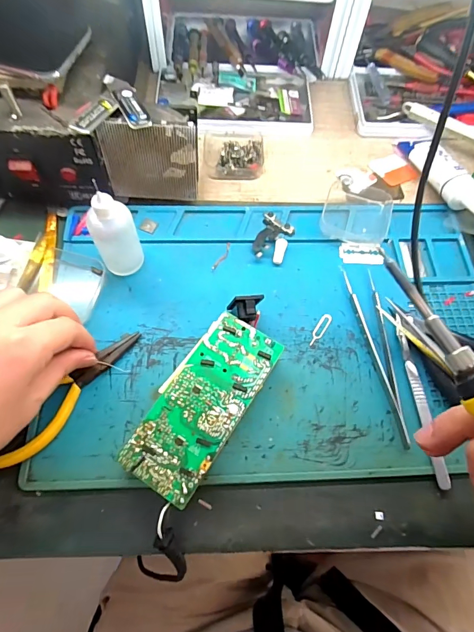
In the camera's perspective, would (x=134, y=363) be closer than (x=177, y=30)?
Yes

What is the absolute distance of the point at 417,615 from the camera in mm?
435

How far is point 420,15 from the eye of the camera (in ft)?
1.530

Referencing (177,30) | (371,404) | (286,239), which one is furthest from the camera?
(177,30)

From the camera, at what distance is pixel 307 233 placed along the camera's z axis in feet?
1.190

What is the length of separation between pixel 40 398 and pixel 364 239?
303 millimetres

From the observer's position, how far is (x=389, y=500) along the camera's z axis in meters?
0.274

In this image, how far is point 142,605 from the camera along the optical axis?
388mm

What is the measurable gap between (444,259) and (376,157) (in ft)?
0.460

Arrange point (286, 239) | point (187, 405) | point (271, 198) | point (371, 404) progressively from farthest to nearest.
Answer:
point (271, 198) → point (286, 239) → point (371, 404) → point (187, 405)

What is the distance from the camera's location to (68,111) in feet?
1.005

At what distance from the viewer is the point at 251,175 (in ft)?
1.311

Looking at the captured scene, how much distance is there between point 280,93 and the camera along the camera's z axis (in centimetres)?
44.6

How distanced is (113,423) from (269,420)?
0.386 feet

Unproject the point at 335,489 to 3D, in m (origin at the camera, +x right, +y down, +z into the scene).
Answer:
(0.072, 0.126, 0.280)

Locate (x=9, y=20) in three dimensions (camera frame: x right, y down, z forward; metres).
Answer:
(-0.215, -0.280, 0.362)

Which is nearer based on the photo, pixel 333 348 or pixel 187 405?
pixel 187 405

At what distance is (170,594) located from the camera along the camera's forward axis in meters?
0.393

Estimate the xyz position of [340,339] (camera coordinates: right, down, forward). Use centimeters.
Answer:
(8.7, 2.0, 32.5)

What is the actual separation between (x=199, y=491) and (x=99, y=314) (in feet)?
0.534

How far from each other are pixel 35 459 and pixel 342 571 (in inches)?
16.79

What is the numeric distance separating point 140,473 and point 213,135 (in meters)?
0.343
